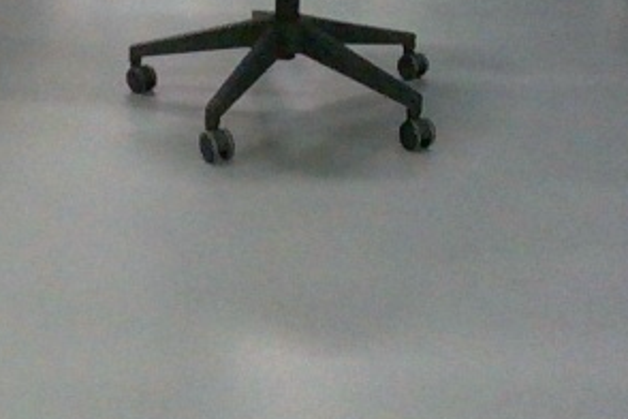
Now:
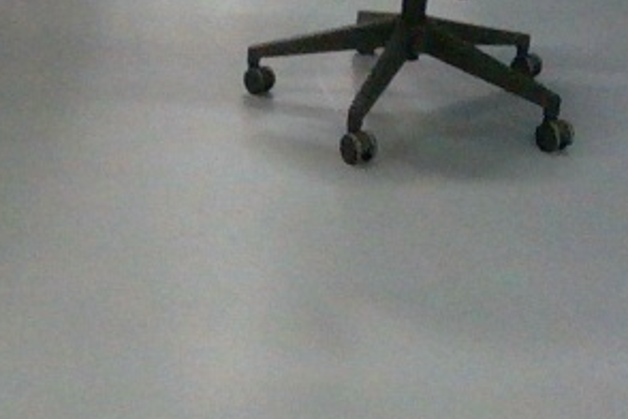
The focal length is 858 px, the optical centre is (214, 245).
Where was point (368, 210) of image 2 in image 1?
[212, 207]
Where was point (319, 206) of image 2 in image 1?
[165, 203]
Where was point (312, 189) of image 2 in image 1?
[164, 186]
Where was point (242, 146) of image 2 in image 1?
[108, 144]
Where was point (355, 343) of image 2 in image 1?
[157, 337]
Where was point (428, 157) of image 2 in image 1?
[290, 155]
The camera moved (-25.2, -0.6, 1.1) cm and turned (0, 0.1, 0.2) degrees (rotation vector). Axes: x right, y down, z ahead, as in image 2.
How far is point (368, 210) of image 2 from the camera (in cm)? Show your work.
Same point in image 1: (212, 207)
Lens distortion: small
Corrected for the turn = (212, 207) rotated by (0, -0.1, -0.2) degrees = (210, 207)
Parallax in x = 210 - 368 = -158 px
Pixels from centre = 210 - 214 = -4 px
Depth = (focal length * move right - pixels from centre * move ahead) / parallax = (858 * (-25.2) - (-4) * 1.1) / (-158) = (-21621.6 - (-4.4)) / (-158) = -21617.2 / (-158) = 136.8 cm
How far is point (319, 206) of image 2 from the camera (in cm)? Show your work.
Same point in image 1: (165, 203)
Lens distortion: small
Corrected for the turn = (165, 203) rotated by (0, -0.1, -0.2) degrees = (163, 203)
Parallax in x = 163 - 319 = -156 px
Pixels from centre = 163 - 214 = -51 px
Depth = (focal length * move right - pixels from centre * move ahead) / parallax = (858 * (-25.2) - (-51) * 1.1) / (-156) = (-21621.6 - (-56.1)) / (-156) = -21565.5 / (-156) = 138.2 cm
